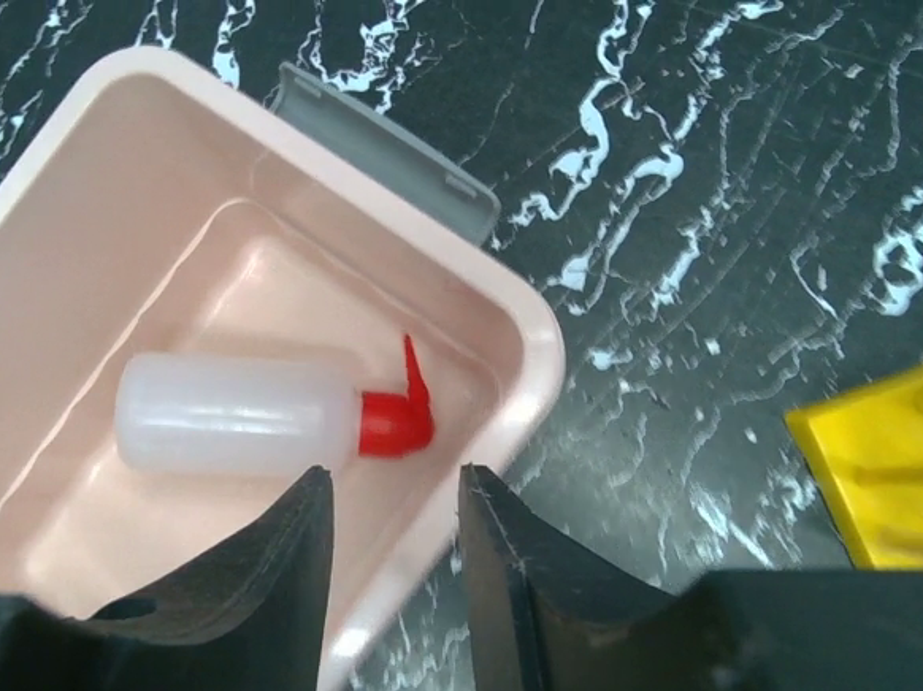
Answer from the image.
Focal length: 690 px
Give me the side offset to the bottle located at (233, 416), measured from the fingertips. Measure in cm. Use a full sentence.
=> Lining my fingers up with the bottle located at (233, 416) takes a sideways move of 7.4 cm left.
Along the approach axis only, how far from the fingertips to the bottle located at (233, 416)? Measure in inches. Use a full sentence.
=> The fingertips would draw level with the bottle located at (233, 416) after a forward move of 4.8 in.
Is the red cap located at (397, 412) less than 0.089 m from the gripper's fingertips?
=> No.
